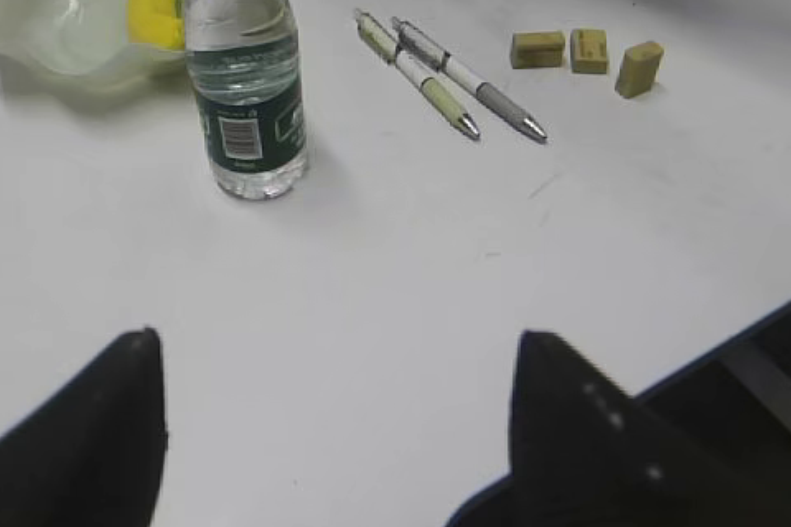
(1) If someone wants the gripper to back off from the yellow banana, which way, right or left, should they move it in the camera's view?
A) right B) left
Solution: A
(2) Suppose you trimmed away the left half of the picture. Would most of the yellow banana remain?
A) yes B) no
Solution: B
(3) Relative to the bottle @ (241, 32), is a leftward gripper move in the camera view a move toward or away from it?
A) away from B) toward
Solution: B
(4) Which of right or left would make the claim 'the bottle @ (241, 32) isn't on the gripper's ___' a lie, judging by the camera view?
A) left B) right
Solution: A
